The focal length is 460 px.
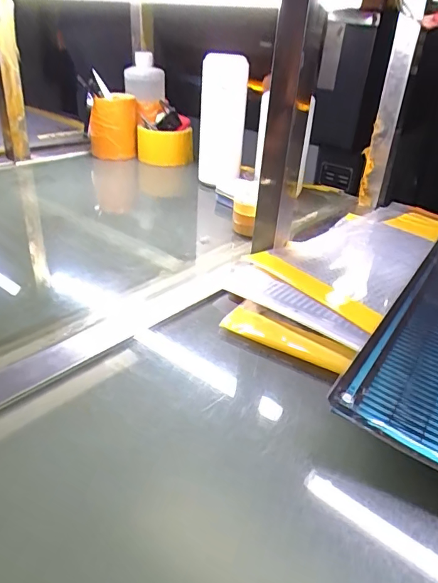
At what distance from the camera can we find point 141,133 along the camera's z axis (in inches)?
28.83

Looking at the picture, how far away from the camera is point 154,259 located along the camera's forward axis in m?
0.478

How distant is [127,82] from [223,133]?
0.220 metres

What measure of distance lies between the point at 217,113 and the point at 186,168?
4.24 inches

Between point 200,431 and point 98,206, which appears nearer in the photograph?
point 200,431

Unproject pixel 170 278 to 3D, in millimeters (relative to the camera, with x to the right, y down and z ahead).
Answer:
(-46, -12, 441)

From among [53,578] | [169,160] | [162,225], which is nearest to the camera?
[53,578]

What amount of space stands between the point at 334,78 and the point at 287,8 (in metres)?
0.722

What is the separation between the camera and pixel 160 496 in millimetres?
582

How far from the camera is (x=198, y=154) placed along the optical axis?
0.671 metres

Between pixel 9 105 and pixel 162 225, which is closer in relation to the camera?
pixel 9 105

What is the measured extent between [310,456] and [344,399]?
345 millimetres

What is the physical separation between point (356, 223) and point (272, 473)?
0.341 meters

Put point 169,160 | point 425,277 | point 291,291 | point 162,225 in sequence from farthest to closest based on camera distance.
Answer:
point 162,225 → point 169,160 → point 425,277 → point 291,291

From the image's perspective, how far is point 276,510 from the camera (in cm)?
56.1

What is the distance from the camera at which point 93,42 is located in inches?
36.30

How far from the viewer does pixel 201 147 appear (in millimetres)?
660

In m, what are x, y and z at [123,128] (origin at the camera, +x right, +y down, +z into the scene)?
(-0.151, -0.259, 0.729)

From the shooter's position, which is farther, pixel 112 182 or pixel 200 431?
pixel 112 182

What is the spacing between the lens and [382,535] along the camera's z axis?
1.708ft

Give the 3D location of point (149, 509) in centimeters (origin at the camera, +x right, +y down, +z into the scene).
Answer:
(-8.7, 27.3, 57.5)

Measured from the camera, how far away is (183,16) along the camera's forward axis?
0.842 m

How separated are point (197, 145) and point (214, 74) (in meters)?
0.108
